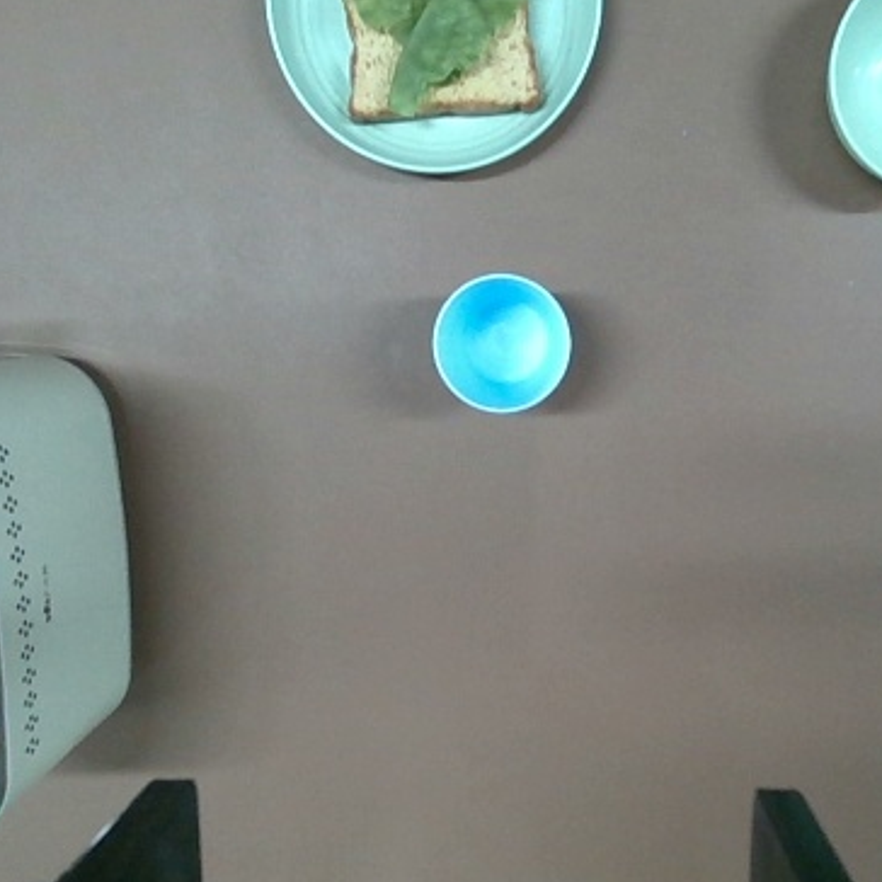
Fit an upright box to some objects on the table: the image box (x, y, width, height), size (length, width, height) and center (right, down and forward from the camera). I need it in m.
1. small blue cup: [434, 274, 138, 140], [0.080, 0.080, 0.042], [0.038, -0.060, 0.589] m

